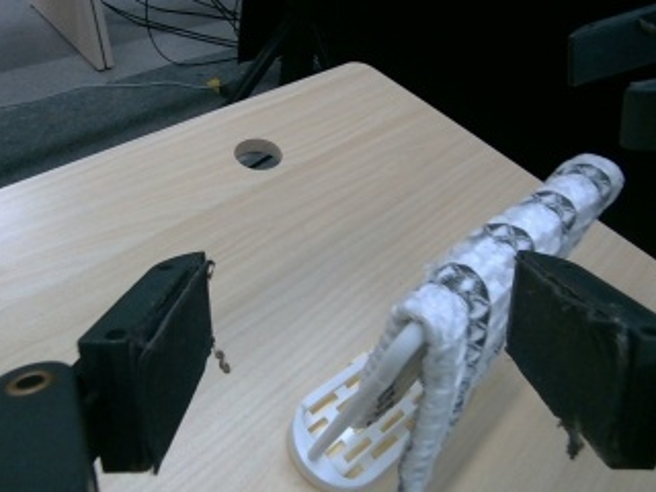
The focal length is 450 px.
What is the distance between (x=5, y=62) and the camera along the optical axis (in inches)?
57.09

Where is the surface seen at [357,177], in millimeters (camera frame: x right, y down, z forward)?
(31, -72, 465)

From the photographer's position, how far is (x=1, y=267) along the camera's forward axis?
1.084 ft

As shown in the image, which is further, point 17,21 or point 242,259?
point 17,21

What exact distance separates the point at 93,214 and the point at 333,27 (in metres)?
1.228

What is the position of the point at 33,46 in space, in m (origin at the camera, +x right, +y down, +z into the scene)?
(-1.022, -0.695, 1.529)

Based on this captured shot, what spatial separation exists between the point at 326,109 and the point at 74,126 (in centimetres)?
111.4

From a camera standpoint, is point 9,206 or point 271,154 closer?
point 9,206

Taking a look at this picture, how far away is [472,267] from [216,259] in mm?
261

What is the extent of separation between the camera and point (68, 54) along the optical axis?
1.539m

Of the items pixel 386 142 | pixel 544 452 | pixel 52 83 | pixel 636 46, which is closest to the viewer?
pixel 636 46

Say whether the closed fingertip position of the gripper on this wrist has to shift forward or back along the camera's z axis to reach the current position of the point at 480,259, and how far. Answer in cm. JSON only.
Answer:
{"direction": "forward", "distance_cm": 4.0}

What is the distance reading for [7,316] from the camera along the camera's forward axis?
30.8 centimetres

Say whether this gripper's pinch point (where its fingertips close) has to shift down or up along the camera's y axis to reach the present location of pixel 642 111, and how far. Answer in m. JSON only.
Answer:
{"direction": "up", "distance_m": 0.054}

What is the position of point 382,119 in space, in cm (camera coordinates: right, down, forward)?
(6.6, -15.2, 53.8)

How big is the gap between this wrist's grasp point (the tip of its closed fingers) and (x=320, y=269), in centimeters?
27.0

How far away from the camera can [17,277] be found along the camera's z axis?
12.89 inches

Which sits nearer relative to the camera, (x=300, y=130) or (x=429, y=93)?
(x=300, y=130)

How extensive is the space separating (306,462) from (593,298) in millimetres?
236

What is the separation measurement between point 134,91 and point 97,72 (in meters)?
0.159

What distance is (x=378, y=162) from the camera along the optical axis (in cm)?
48.5

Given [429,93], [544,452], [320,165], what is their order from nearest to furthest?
[544,452], [320,165], [429,93]

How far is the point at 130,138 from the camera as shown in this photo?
52.71 inches

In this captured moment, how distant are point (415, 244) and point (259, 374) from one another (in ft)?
0.623

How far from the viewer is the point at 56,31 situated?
5.267ft

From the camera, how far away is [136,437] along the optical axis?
6.8 cm

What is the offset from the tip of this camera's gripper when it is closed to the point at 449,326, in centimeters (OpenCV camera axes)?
(2.8, 1.7, 2.3)
